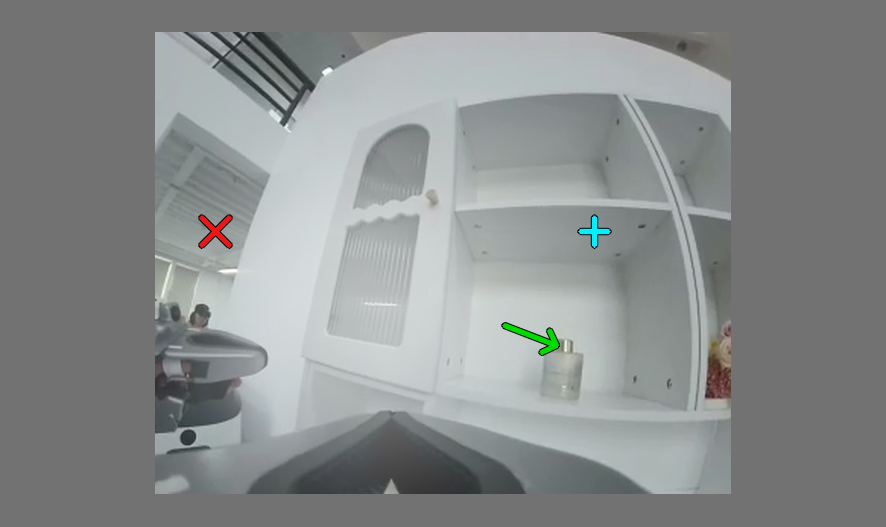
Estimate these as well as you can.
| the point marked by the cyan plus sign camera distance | 423 mm |
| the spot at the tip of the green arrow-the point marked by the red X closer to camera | The spot at the tip of the green arrow |
